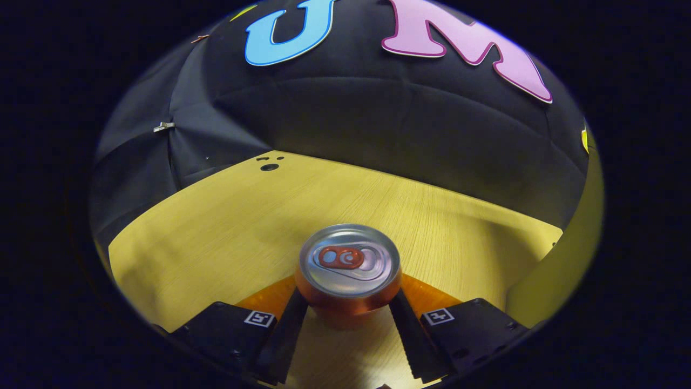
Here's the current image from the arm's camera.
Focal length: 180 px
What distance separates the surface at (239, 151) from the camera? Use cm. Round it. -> I'd say 58 centimetres.
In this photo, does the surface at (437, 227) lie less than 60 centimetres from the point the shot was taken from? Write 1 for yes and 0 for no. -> 1
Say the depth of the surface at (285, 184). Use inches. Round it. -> 16 inches.
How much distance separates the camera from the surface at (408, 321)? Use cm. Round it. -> Roughly 7 centimetres.
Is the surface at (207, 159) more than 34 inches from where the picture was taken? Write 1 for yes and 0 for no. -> 0
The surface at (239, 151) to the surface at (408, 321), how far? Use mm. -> Estimated: 751 millimetres.
